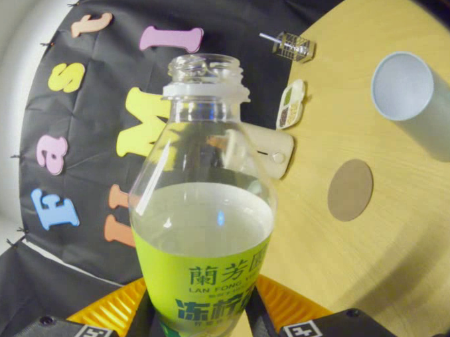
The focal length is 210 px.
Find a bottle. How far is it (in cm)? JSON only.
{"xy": [202, 194], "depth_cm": 7.2}
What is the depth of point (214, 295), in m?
0.079
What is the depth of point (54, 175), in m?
0.915
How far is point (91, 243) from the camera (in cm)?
99.8
